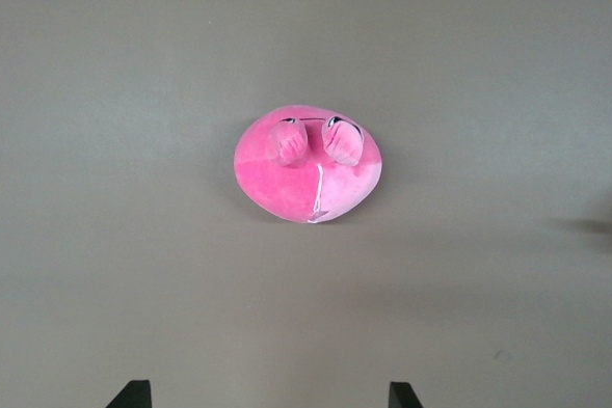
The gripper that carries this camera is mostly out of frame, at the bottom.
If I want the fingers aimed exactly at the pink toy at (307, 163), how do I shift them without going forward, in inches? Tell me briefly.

You'd go 0.9 inches right and 5.5 inches up.

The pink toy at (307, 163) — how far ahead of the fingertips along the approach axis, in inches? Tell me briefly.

12.6 inches from the fingertips.

